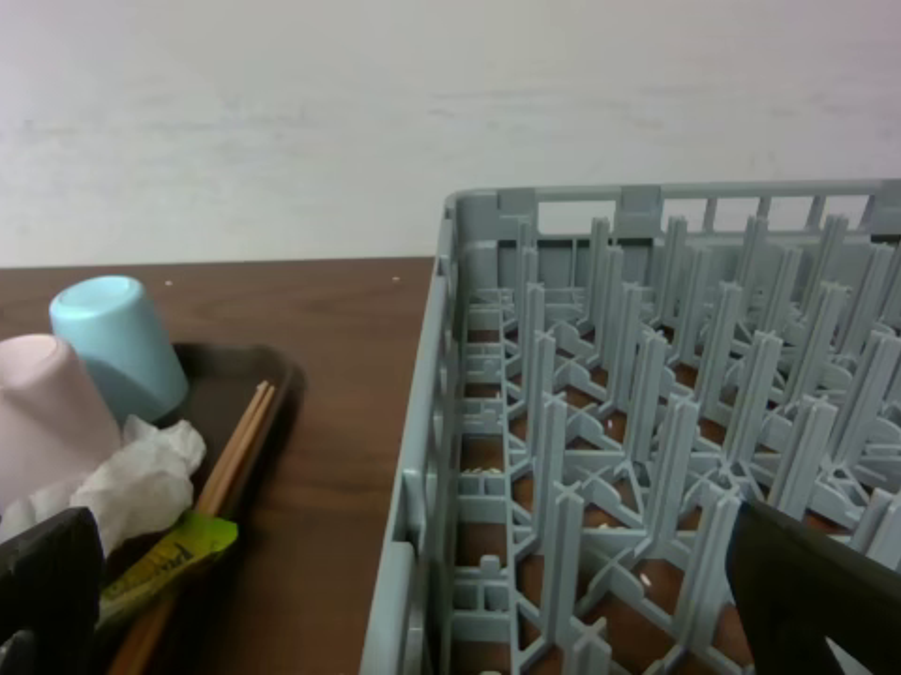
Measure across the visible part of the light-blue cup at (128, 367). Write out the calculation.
Actual size ~ 9.9 cm
Endpoints: (85, 282), (154, 419)
Size in pixels = sqrt((154 - 85)**2 + (419 - 282)**2) = 153 px
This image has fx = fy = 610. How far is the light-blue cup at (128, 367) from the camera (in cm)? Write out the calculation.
Distance from the camera = focal length * actual size / size in pixels = 610 * 9.9 / 153 = 39.5 cm
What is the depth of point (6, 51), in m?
0.546
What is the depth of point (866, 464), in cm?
31.9
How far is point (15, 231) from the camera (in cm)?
63.7
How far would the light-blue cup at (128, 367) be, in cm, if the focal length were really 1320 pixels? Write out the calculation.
Distance from the camera = focal length * actual size / size in pixels = 1320 * 9.9 / 153 = 85.4 cm
